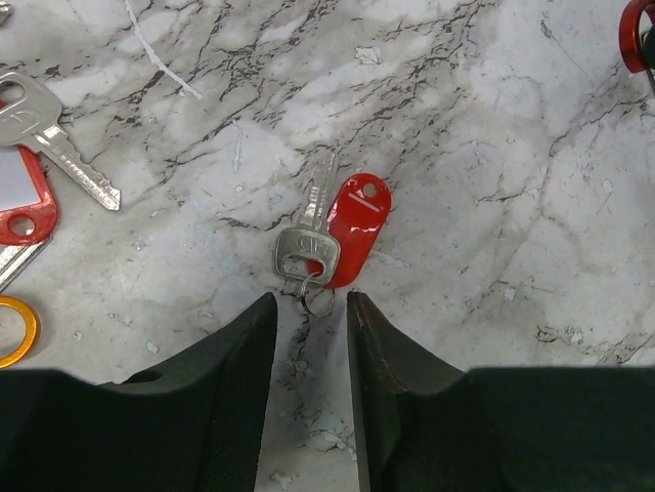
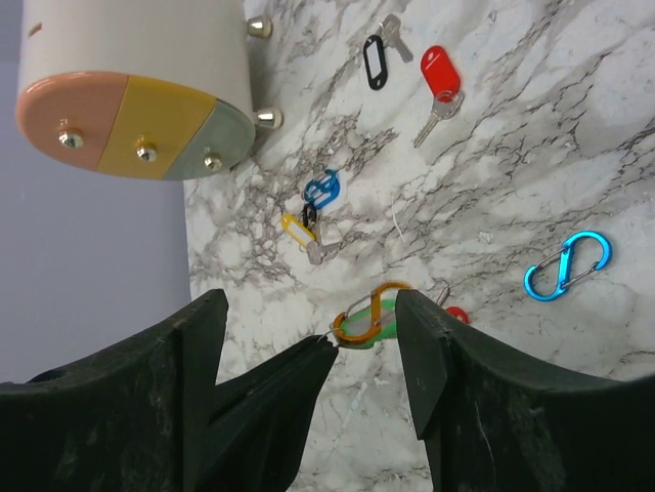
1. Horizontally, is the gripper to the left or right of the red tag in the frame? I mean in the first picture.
Right.
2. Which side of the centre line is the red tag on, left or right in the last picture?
Right.
